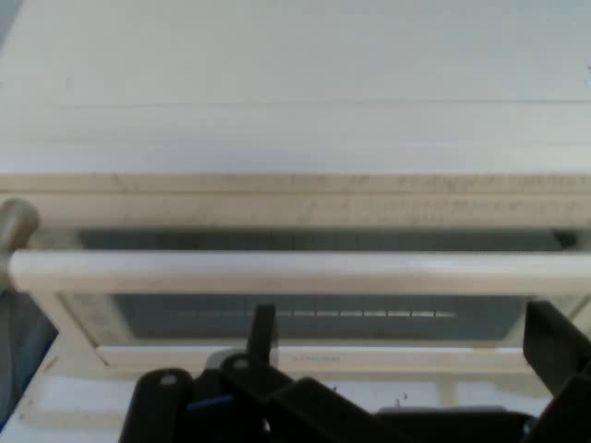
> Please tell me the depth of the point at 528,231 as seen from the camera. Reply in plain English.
The depth is 0.347 m.
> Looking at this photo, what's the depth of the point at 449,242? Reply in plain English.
It's about 0.356 m away.
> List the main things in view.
A white appliance that looks like an oven, with a long bar handle and a dark window, is in view, along with a knob-like part at the left and black gripper fingers at the bottom.
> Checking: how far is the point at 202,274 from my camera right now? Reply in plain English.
0.296 m.
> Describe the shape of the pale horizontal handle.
It is a long, straight bar with a rounded surface.
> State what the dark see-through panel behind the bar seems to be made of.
It seems to be made of glass.
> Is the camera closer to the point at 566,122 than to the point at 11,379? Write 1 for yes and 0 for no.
1
